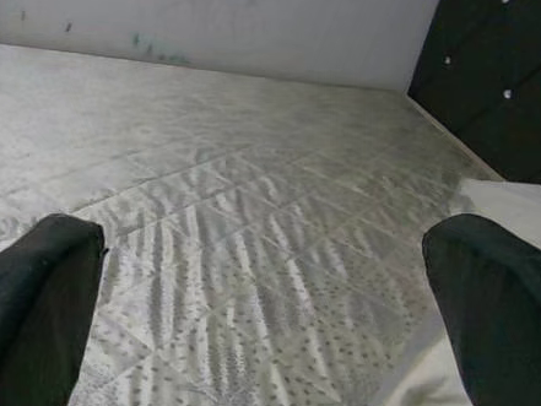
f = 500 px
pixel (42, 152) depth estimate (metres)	0.852
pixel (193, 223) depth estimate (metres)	0.767
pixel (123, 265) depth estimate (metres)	0.654
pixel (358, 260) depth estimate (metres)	0.782
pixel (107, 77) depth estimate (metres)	1.212
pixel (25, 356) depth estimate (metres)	0.064
